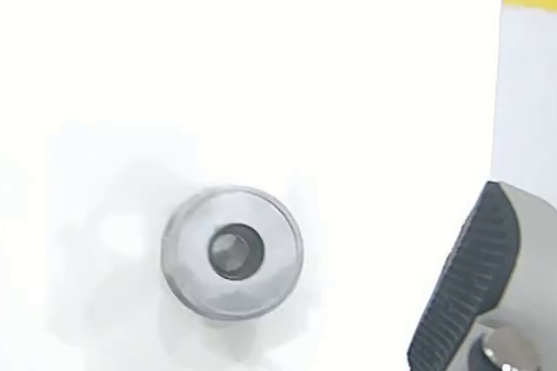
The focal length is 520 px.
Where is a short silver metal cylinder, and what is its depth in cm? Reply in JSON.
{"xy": [233, 244], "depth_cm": 18.7}
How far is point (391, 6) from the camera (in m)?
0.256
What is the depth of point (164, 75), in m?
0.247
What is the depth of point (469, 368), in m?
0.073
